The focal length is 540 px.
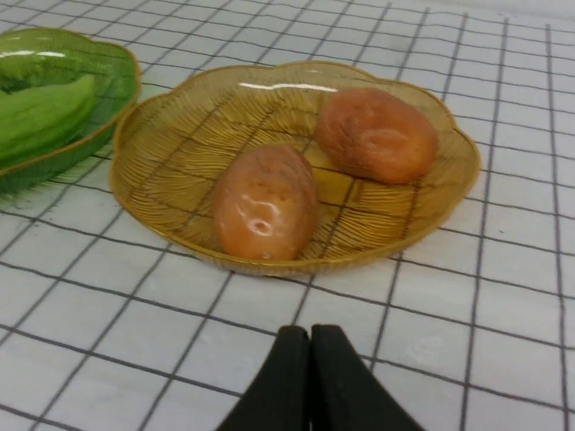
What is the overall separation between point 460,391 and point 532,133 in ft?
0.942

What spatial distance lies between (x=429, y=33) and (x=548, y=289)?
407mm

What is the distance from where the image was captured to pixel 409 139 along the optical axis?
14.88 inches

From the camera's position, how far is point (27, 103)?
415mm

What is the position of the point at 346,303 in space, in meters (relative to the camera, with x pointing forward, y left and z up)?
(0.323, -0.035, -0.053)

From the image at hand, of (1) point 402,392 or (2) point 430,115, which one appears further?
(2) point 430,115

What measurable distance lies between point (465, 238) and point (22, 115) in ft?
1.092

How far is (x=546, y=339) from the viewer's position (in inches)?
11.99

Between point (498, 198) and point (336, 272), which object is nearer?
point (336, 272)

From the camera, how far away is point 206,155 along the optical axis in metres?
0.442

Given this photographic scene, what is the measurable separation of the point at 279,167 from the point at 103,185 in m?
0.158

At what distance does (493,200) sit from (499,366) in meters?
0.151

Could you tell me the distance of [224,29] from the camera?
2.130 ft

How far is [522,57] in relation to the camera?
599mm

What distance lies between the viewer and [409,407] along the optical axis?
10.64 inches

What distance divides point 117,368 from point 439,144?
27.9 cm

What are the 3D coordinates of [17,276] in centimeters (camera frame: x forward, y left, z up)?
(33.9, 16.7, -3.8)

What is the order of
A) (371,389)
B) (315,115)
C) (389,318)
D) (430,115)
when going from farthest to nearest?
(315,115)
(430,115)
(389,318)
(371,389)

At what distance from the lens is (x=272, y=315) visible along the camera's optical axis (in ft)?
1.035

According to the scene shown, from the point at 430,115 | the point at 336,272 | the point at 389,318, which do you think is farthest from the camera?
the point at 430,115

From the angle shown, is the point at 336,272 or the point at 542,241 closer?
the point at 336,272

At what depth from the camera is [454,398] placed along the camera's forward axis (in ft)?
0.901

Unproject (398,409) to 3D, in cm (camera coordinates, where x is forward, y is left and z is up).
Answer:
(8.2, -1.7, -2.9)
